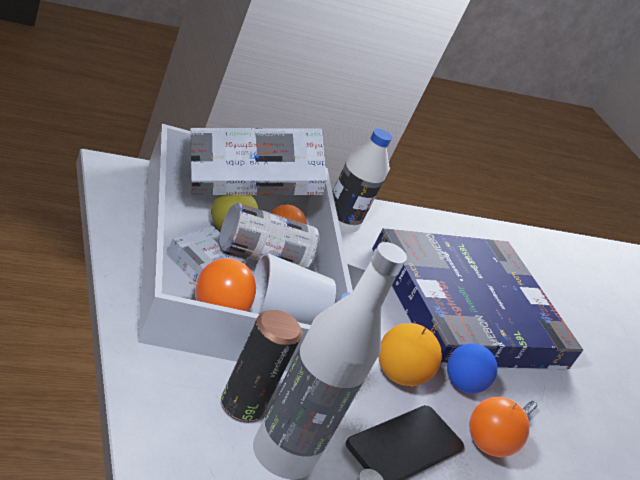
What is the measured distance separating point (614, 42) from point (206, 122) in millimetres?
3220

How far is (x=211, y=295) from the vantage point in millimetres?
1150

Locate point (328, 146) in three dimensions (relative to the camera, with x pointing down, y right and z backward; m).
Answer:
(-0.240, 0.022, -2.434)

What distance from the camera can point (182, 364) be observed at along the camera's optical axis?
112.0 centimetres

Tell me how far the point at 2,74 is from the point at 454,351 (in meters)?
2.43

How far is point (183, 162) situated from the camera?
4.635ft

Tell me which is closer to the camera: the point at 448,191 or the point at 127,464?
the point at 127,464

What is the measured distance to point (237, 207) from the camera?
4.083ft

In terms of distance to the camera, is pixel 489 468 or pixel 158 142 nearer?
pixel 489 468

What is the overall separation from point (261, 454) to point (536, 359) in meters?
0.50

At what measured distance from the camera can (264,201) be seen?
1453mm

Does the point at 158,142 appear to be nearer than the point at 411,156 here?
Yes

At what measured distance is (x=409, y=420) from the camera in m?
1.18

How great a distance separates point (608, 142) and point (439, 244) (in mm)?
3636

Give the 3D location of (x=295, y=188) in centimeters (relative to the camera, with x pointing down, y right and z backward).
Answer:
(-7.1, -3.4, -131.5)

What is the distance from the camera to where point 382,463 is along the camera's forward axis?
110.4cm

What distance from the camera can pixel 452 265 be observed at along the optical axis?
1.44m

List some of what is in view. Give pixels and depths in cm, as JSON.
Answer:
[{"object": "cup", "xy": [291, 289], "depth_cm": 118.1}, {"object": "ball", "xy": [472, 368], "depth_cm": 123.6}]
